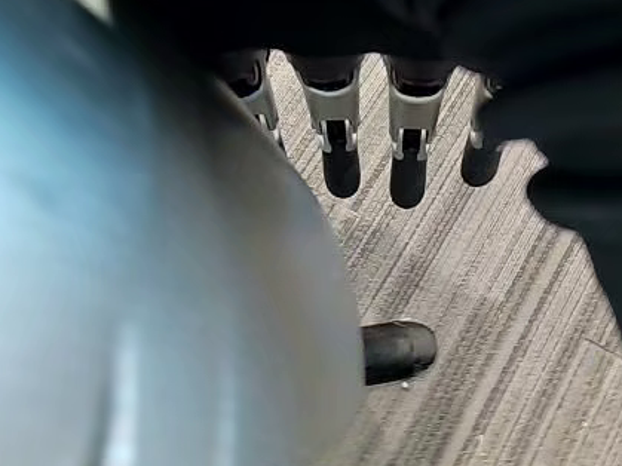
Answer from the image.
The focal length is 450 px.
how far away is the spot at pixel 597,312 from the camera in this shot
Use mm. Leave out the unit. 498
The spot at pixel 499,233 is how far from the camera? Use mm. Leave out the unit. 532
please estimate depth for the spot at pixel 548,362
Use mm. Leave out the unit. 487
Find the depth of the spot at pixel 101,346. Use mm. Leave out the unit. 86
